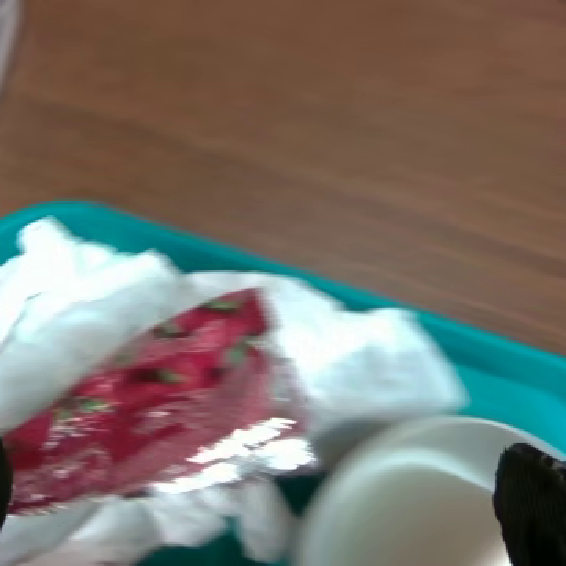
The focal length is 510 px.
If the image is given a quarter turn clockwise, would the red foil wrapper at 147,395 end up above or below the white cup at 420,496?
Answer: above
Printing this photo line by line beginning at the top, would the white cup at 420,496 start printing earlier than the red foil wrapper at 147,395?
Answer: no
Which side of the white cup at 420,496 needs a block so the red foil wrapper at 147,395 can't slide sideways into it, right or left, from the camera's view?
Answer: left
Looking at this photo directly, which side of the picture is the crumpled white napkin at 90,307 on, right or left?
Answer: left
